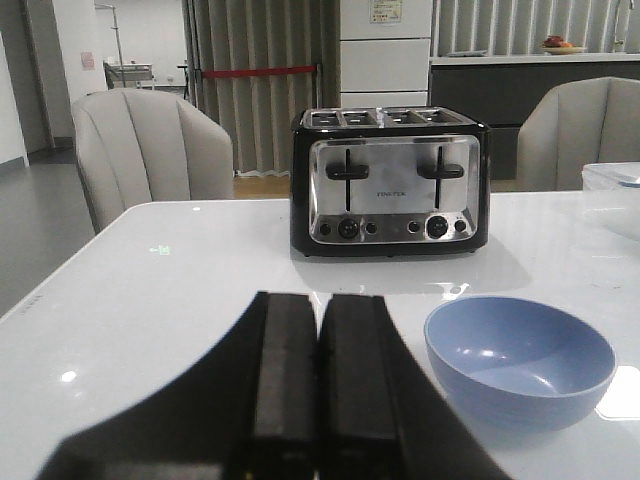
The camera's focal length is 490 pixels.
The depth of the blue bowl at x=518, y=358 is 0.423 m.
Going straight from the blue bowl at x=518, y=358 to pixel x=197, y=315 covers 0.319 m.
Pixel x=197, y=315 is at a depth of 0.527 m.
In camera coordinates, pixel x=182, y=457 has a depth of 0.060 m.
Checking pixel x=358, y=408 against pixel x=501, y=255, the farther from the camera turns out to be pixel x=501, y=255.
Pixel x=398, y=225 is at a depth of 0.634 m.
